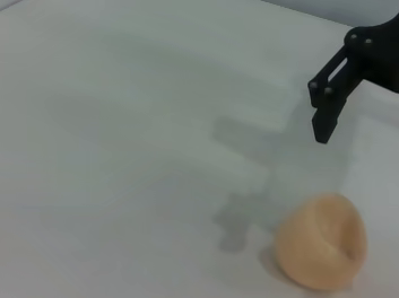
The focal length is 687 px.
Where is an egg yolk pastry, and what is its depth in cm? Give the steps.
Pixel: (320, 243)
Endpoints: (290, 278), (357, 211)
Span in pixels = √((357 − 290)² + (278 − 211)²) = 95 px
Physical span ≈ 6.1 cm
Depth = focal length × physical span / span in pixels = 687 × 6.1 / 95 = 44.1 cm
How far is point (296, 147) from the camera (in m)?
0.603
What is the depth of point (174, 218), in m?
0.481
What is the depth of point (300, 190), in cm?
54.5
